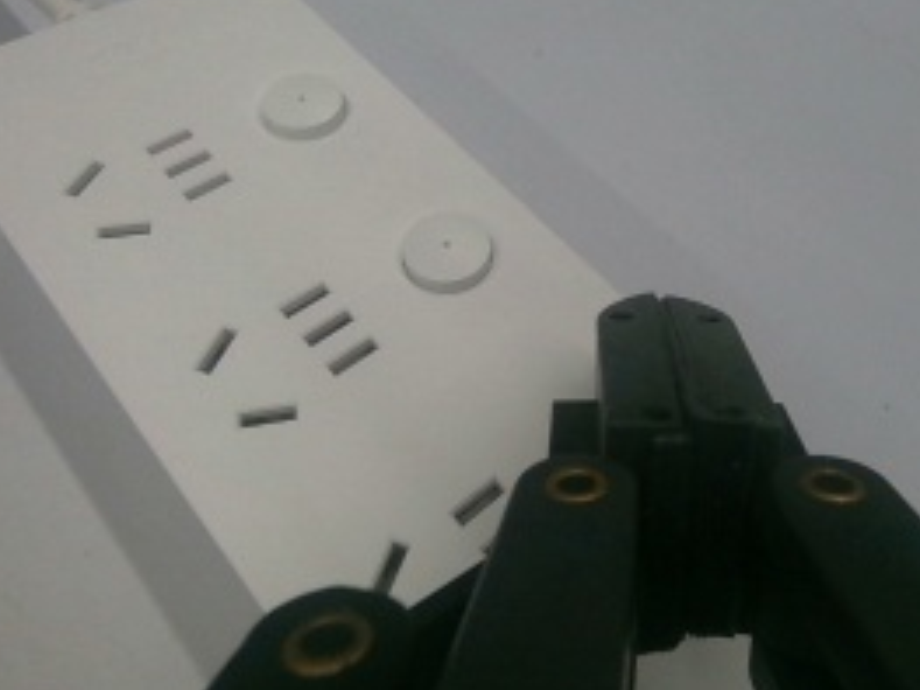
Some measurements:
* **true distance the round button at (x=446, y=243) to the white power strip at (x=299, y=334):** 2.7 cm
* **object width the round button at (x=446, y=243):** 1.4 cm
